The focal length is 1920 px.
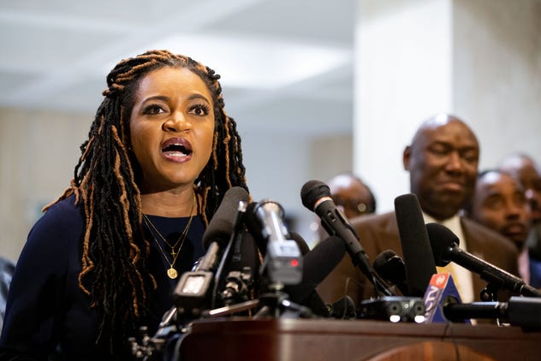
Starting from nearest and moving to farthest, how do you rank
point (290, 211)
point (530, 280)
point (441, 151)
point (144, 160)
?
point (144, 160) < point (441, 151) < point (530, 280) < point (290, 211)

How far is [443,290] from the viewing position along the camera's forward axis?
4.13m

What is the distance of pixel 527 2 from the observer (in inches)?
502

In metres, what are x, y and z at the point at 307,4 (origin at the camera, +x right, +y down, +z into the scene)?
(0.34, -1.58, 17.28)

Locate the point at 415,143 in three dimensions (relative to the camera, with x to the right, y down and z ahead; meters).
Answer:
(0.67, -0.17, 8.81)

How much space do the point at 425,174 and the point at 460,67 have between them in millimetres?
3409

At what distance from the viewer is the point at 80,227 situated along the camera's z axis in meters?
5.25

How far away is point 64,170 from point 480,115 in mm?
17037

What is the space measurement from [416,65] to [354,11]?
18.7 ft

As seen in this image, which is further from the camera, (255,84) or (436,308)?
(255,84)

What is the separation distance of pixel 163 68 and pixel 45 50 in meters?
16.1

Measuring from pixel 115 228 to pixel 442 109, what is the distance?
6.67 m

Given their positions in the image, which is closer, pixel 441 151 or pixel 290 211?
pixel 441 151

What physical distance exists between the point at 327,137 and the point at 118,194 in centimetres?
2629

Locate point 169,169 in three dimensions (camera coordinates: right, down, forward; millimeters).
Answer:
(-275, -29, 5203)

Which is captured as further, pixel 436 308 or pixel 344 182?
pixel 344 182

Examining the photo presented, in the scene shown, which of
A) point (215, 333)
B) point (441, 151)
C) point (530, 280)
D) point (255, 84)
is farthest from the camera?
point (255, 84)

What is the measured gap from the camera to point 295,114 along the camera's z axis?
92.5ft

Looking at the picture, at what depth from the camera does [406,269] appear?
443 centimetres

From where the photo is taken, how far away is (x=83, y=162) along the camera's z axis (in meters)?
5.77

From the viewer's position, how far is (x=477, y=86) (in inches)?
473

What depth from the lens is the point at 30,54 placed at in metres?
21.5

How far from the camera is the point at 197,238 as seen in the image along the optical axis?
5.52 m
